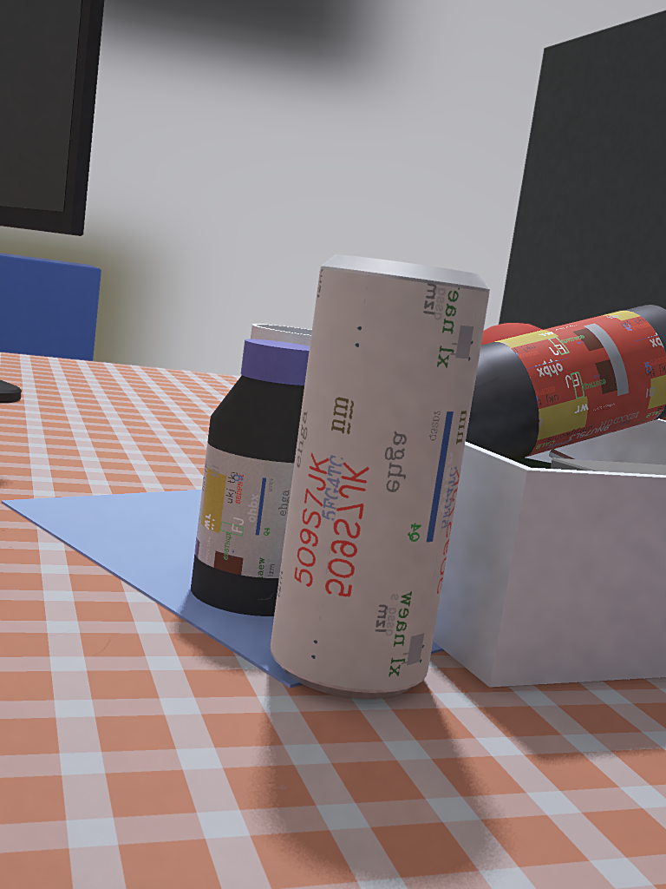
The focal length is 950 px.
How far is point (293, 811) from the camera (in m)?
0.231
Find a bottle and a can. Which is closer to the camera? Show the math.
Bottle: at (570, 383), depth ≈ 43.4 cm
Can: at (376, 473), depth ≈ 28.0 cm
Compare the depths: 28.0 < 43.4
Closer to the camera: can
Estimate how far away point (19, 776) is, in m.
0.230
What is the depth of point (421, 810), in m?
0.240
